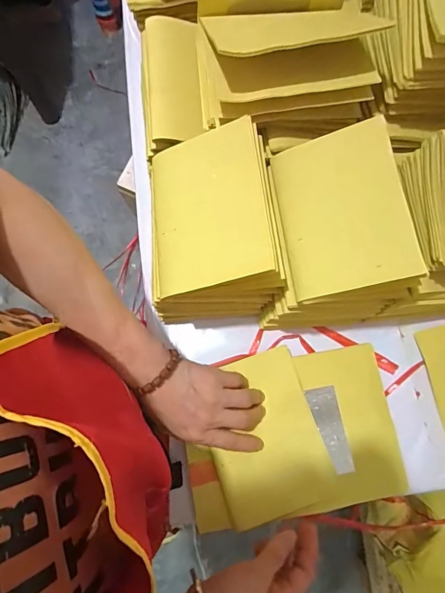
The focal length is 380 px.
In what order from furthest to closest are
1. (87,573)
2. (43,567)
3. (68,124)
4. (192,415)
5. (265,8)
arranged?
(68,124) → (265,8) → (192,415) → (87,573) → (43,567)

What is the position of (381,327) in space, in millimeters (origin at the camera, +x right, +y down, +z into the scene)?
(190, 37, 451)

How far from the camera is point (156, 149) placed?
0.401m

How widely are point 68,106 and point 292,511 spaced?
1.829 meters

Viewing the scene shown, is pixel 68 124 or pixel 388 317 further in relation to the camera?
pixel 68 124

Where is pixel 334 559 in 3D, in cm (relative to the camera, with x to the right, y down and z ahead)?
(33.8, 79.5, 113.9)

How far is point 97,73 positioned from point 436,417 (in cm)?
178.3

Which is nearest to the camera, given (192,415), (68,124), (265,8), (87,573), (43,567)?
(43,567)

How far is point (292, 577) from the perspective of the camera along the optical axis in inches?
12.90

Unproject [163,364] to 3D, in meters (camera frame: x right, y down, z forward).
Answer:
(-0.054, 0.062, 0.344)

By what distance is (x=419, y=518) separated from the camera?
91.0 cm

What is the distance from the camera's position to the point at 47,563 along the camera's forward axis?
17.2cm

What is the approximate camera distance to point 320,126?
0.410m

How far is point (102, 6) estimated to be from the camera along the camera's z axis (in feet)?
5.327

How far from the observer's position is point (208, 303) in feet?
1.273

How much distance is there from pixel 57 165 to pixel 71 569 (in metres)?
1.653

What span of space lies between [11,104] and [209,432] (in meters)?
1.708

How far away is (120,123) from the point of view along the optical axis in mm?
1521

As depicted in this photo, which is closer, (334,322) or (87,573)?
(87,573)

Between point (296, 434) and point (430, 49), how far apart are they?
0.385 m

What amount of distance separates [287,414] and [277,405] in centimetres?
1.5

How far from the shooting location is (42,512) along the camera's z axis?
178mm

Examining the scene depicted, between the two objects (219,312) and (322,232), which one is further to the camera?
(219,312)
